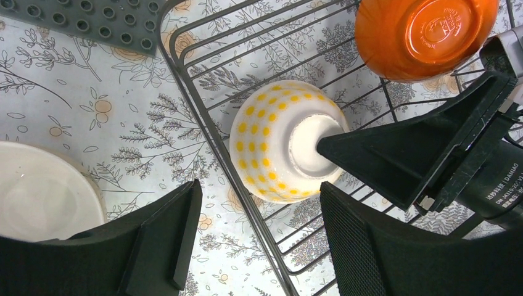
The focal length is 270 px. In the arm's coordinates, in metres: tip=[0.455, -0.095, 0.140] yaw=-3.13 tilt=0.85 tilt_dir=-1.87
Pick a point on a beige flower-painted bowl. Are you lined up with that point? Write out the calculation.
Beige flower-painted bowl: pixel (287, 116)
Spot straight below the gripper: (218, 160)
Offset right in the picture ≈ 0.040 m
Offset up in the picture ≈ 0.042 m
Picture right, in the arm's axes = (cos(yaw), sin(yaw)) = (cos(-3.13), sin(-3.13)) = (-1.000, -0.012)
Picture up, in the arm's axes = (-sin(yaw), cos(yaw)) = (0.012, -1.000)
Move = offset right * picture right + offset up * picture up = 0.040 * (-1.000, -0.012) + 0.042 * (0.012, -1.000) = (-0.039, -0.042) m
New position = tip + move = (0.455, -0.095) + (-0.039, -0.042) = (0.416, -0.137) m
Distance to move = sqrt((-0.039)^2 + (-0.042)^2) = 0.057 m
Lined up (within 0.02 m)? 0.057 >= 0.02, so no
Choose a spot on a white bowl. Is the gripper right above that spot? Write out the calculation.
White bowl: pixel (51, 209)
Spot straight below the gripper: (218, 160)
Offset right in the picture ≈ -0.144 m
Offset up in the picture ≈ -0.037 m
Picture right, in the arm's axes = (cos(yaw), sin(yaw)) = (cos(-3.13), sin(-3.13)) = (-1.000, -0.012)
Picture up, in the arm's axes = (-sin(yaw), cos(yaw)) = (0.012, -1.000)
Move = offset right * picture right + offset up * picture up = -0.144 * (-1.000, -0.012) + (-0.037) * (0.012, -1.000) = (0.144, 0.039) m
New position = tip + move = (0.455, -0.095) + (0.144, 0.039) = (0.599, -0.056) m
Distance to move = sqrt(0.144^2 + 0.039^2) = 0.149 m
Lined up (within 0.02 m)? 0.149 >= 0.02, so no
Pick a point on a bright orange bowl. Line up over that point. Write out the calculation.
Bright orange bowl: pixel (420, 36)
Spot straight below the gripper: (218, 160)
Offset right in the picture ≈ 0.147 m
Offset up in the picture ≈ 0.107 m
Picture right, in the arm's axes = (cos(yaw), sin(yaw)) = (cos(-3.13), sin(-3.13)) = (-1.000, -0.012)
Picture up, in the arm's axes = (-sin(yaw), cos(yaw)) = (0.012, -1.000)
Move = offset right * picture right + offset up * picture up = 0.147 * (-1.000, -0.012) + 0.107 * (0.012, -1.000) = (-0.146, -0.109) m
New position = tip + move = (0.455, -0.095) + (-0.146, -0.109) = (0.309, -0.204) m
Distance to move = sqrt((-0.146)^2 + (-0.109)^2) = 0.182 m
Lined up before moving (within 0.02 m)? 0.182 >= 0.02, so no
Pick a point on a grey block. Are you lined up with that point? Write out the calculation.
Grey block: pixel (115, 23)
Spot straight below the gripper: (218, 160)
Offset right in the picture ≈ -0.089 m
Offset up in the picture ≈ 0.120 m
Picture right, in the arm's axes = (cos(yaw), sin(yaw)) = (cos(-3.13), sin(-3.13)) = (-1.000, -0.012)
Picture up, in the arm's axes = (-sin(yaw), cos(yaw)) = (0.012, -1.000)
Move = offset right * picture right + offset up * picture up = -0.089 * (-1.000, -0.012) + 0.120 * (0.012, -1.000) = (0.090, -0.119) m
New position = tip + move = (0.455, -0.095) + (0.090, -0.119) = (0.545, -0.214) m
Distance to move = sqrt(0.090^2 + (-0.119)^2) = 0.149 m
Lined up (within 0.02 m)? 0.149 >= 0.02, so no
